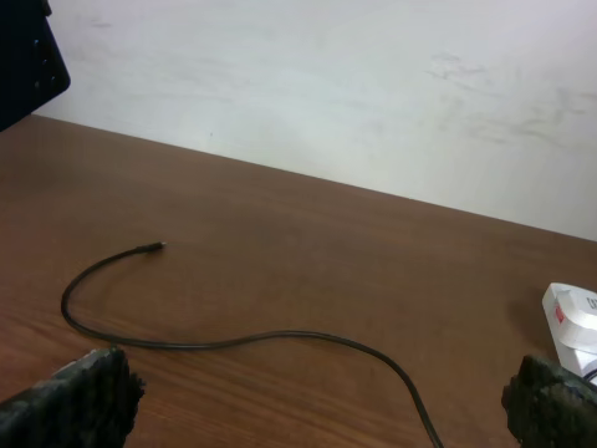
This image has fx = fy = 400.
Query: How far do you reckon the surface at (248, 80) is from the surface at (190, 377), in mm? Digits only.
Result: 456
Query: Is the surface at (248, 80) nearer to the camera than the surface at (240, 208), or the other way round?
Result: surface at (240, 208)
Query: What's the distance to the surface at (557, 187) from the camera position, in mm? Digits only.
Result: 542
